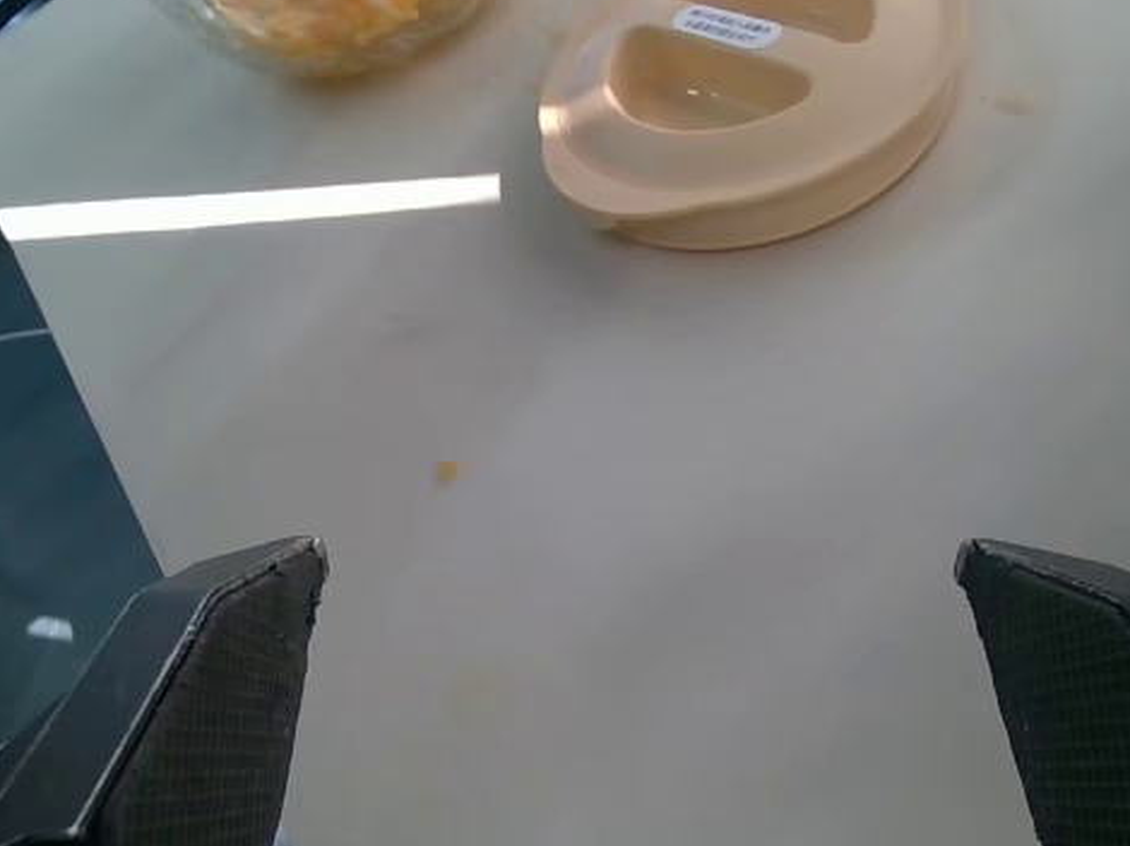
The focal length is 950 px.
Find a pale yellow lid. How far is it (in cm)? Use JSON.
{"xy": [760, 90], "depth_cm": 27.8}
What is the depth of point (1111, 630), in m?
0.074
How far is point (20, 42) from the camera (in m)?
0.537
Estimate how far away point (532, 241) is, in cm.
30.0
